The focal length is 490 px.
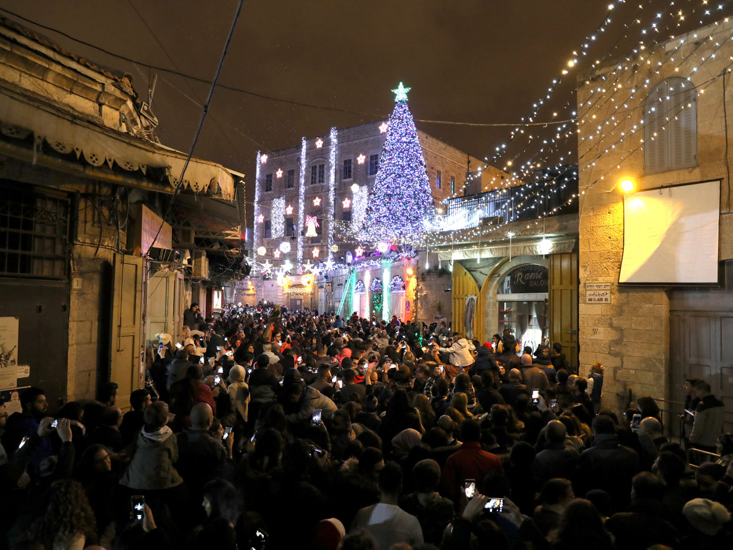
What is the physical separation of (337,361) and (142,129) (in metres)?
6.69

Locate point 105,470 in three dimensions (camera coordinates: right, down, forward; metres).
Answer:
(-2.08, 1.56, 3.90)

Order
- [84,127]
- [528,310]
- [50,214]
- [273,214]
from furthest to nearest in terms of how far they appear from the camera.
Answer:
[273,214] → [528,310] → [50,214] → [84,127]

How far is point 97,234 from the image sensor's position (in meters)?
7.76

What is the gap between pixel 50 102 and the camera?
643cm

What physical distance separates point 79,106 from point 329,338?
29.7ft

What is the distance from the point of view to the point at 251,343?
12.8 meters

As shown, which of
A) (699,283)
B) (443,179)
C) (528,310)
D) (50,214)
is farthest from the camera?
(443,179)

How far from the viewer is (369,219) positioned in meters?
26.9

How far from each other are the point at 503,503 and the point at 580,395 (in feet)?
15.6

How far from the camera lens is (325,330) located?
18659mm

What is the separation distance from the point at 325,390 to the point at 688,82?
910 centimetres

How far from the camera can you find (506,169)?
14.1 metres

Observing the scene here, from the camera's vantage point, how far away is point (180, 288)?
15.2 meters

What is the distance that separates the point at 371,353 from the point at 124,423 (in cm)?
659

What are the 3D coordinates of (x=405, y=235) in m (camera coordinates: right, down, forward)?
(1.84, -1.86, 23.50)

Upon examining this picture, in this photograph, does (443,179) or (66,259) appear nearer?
(66,259)

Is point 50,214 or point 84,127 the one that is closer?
point 84,127

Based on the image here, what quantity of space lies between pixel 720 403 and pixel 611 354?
3902 mm

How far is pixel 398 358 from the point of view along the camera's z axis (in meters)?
10.7

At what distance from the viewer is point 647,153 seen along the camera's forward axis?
33.6ft

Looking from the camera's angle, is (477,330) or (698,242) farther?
(477,330)

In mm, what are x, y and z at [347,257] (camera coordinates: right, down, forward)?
(-1338, -1193, 33886)
